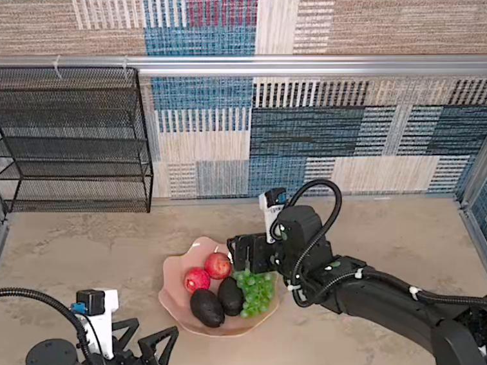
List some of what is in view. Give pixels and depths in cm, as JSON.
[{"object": "black wire shelf rack", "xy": [44, 140], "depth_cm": 112.4}]
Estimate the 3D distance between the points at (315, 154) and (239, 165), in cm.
18.4
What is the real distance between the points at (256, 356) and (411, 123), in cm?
63.7
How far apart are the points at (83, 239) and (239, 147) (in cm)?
43.2
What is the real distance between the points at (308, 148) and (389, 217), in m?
0.267
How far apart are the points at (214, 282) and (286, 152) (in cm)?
36.9
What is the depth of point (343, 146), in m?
1.162
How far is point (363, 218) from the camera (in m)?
1.201
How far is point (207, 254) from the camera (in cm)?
106.7
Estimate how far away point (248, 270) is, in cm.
87.1
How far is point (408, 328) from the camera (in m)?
0.598
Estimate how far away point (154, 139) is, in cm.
113.6
